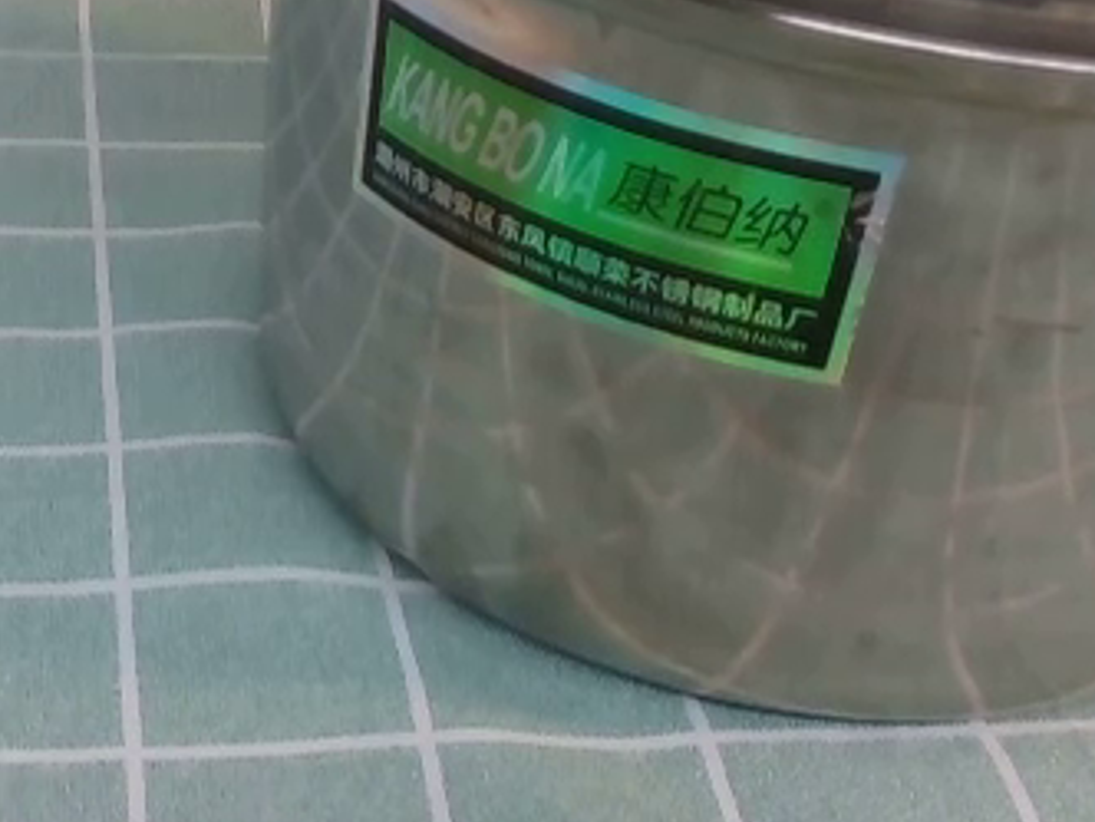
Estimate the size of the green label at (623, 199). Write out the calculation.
Actual span ≈ 8.4 cm
Edges: (367, 118), (867, 276)
Apparent span = √((867 - 367)² + (276 - 118)²) = 524 px
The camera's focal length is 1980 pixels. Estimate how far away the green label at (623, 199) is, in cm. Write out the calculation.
Distance = focal length × actual span / apparent span = 1980 × 8.4 / 524 = 31.7 cm
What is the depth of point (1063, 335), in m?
0.298
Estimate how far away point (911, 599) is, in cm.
33.8
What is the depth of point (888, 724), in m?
0.360
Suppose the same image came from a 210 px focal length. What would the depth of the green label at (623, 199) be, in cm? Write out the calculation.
Distance = focal length × actual span / apparent span = 210 × 8.4 / 524 = 3.4 cm
